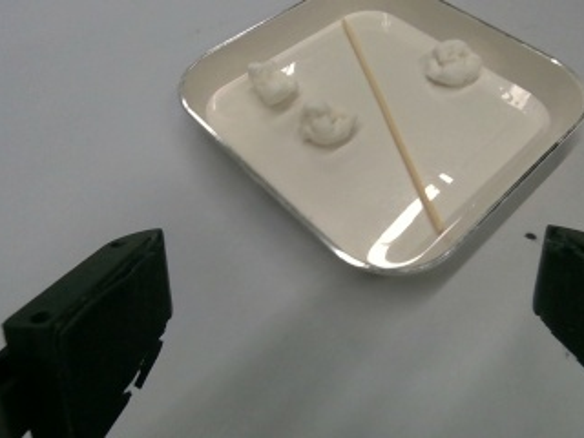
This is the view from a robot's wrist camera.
Q1. Who is nearer to the camera, the point at [519, 239] or the point at [285, 93]?
A1. The point at [519, 239]

Q2. Who is nearer to the camera, the point at [154, 303] or the point at [81, 245]?
A2. The point at [154, 303]

Q3. Who is nearer to the camera, the point at [583, 88] or the point at [446, 271]?
A3. The point at [446, 271]

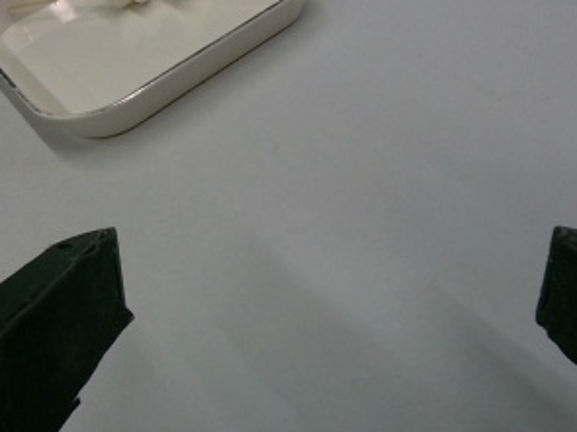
Q4. Who is nearer to the camera, the point at [339, 288] or the point at [452, 63]?
A4. The point at [339, 288]

Q5. Who is nearer to the camera, the point at [488, 237] or the point at [464, 63]?
A5. The point at [488, 237]

